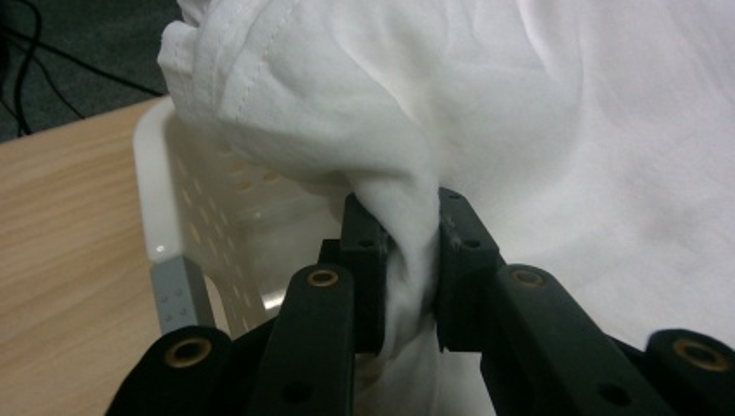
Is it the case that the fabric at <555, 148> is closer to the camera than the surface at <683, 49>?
Yes
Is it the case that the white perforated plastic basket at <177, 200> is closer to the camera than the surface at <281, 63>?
No
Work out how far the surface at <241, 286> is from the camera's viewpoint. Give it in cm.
It's roughly 17.1 centimetres from the lens.
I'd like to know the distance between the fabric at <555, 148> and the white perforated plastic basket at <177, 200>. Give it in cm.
Estimated: 13.0 centimetres.
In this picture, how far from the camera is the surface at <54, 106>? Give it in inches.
That's 41.3 inches.
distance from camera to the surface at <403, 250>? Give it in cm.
8.6 centimetres.
